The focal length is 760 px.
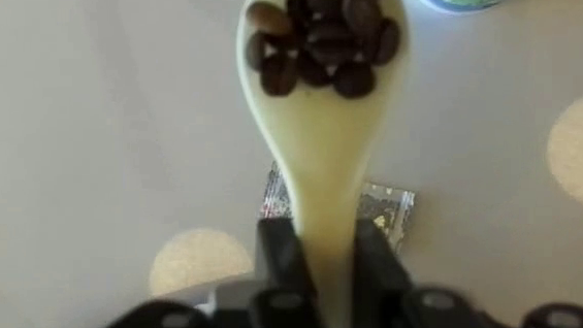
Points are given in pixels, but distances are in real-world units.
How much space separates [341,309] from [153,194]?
10.07 inches

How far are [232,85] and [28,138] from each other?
4.63 inches

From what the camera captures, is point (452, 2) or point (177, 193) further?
point (177, 193)

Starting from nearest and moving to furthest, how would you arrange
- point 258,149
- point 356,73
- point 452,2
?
point 356,73 < point 452,2 < point 258,149

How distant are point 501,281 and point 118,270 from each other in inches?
7.76

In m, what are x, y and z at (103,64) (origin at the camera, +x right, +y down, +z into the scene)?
(-0.103, -0.055, 0.407)

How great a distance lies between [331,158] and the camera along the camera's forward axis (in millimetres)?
163

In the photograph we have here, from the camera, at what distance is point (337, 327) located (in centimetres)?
16.1

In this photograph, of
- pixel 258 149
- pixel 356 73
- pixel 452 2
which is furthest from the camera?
pixel 258 149

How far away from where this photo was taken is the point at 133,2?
408mm

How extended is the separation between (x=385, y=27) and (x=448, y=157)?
0.242 meters

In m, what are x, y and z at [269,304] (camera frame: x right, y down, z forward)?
(-0.004, 0.024, 0.127)

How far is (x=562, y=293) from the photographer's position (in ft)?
1.289

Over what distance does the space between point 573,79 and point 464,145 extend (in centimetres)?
6.0

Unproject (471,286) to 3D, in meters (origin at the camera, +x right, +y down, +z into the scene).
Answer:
(0.088, 0.062, 0.394)

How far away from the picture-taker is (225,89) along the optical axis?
404 millimetres

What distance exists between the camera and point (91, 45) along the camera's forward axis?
0.408m

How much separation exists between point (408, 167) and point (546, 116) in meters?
0.070

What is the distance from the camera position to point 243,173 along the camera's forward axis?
1.315 ft

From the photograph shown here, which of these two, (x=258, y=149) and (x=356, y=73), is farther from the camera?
(x=258, y=149)

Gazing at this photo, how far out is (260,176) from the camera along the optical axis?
1.314ft

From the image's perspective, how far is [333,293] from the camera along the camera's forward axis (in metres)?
0.161
